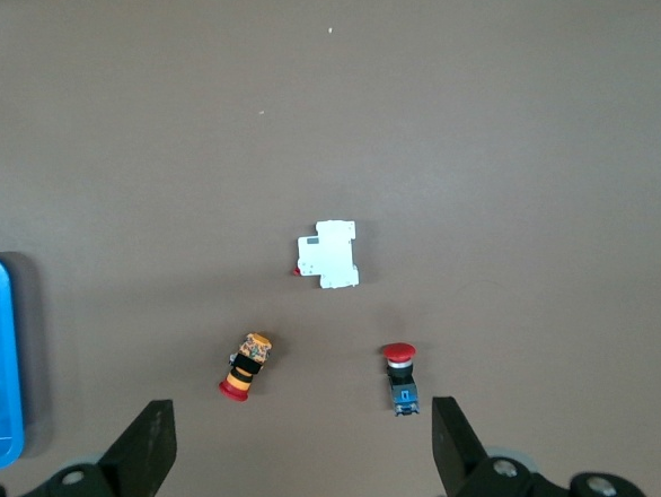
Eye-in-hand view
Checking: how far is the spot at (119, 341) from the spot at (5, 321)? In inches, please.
5.1 inches
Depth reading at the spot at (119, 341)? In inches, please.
21.6 inches
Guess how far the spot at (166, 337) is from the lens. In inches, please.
21.5 inches
